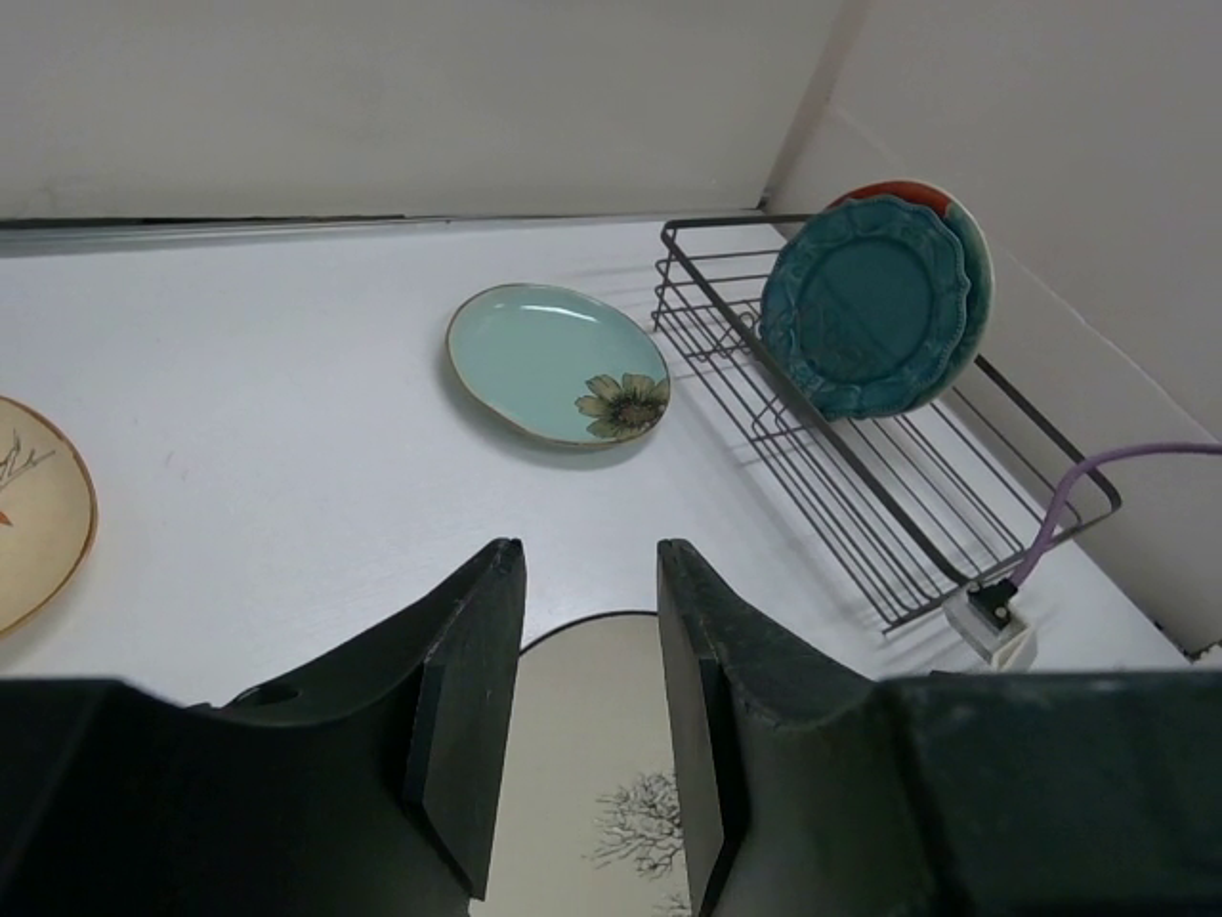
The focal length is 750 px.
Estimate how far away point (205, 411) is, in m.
0.516
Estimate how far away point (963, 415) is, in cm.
87.8
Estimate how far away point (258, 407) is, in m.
0.532
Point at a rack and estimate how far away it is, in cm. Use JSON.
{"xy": [923, 501], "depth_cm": 72.2}
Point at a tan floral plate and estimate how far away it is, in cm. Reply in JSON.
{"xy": [48, 505], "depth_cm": 42.6}
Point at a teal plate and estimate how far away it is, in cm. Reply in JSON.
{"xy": [558, 362], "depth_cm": 66.7}
